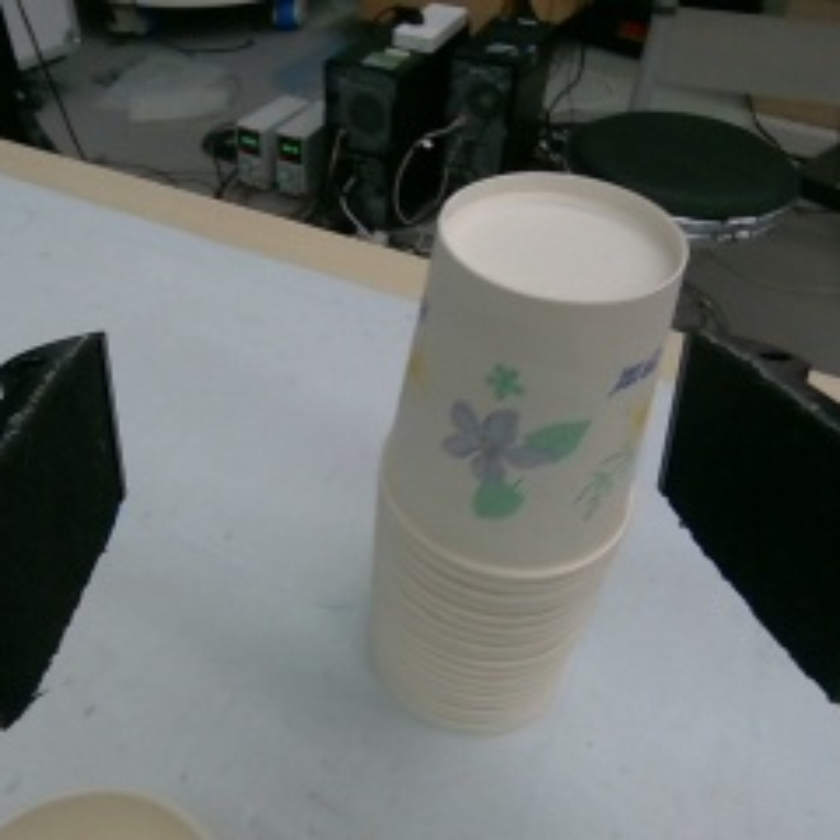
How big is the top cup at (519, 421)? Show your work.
Real size ~ 9.4 cm
Edge pixels: (486, 563), (576, 181)
Size in the image = sqrt((576 - 486)**2 + (563 - 181)**2) = 392 px
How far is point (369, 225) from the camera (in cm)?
169.8
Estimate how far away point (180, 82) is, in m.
2.366
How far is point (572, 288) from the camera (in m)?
0.149
